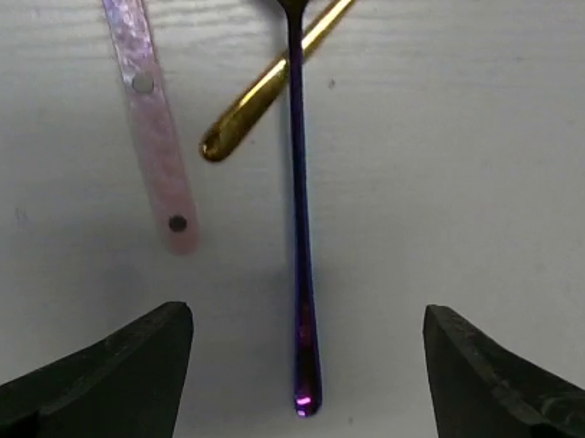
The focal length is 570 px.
What's the z-distance of pixel x=582, y=213 from the camera? -> 23.1 cm
What's the z-distance of the gold spoon @ x=308, y=39 from the camera? -> 19.2 cm
What's the z-distance of the golden bowl @ x=299, y=191 from the camera? -> 20.1 cm
What's the z-distance of the silver handle @ x=138, y=76 from the camera? -> 18.3 cm
What's the z-distance of pixel x=9, y=306 from the camera? -> 19.6 cm
What's the z-distance of pixel x=134, y=117 from the camera? -> 18.6 cm
Estimate the true distance between pixel x=95, y=184 and the silver handle @ x=138, y=76. -> 3.8 cm
camera to pixel x=194, y=91 distance pls -> 19.0 cm
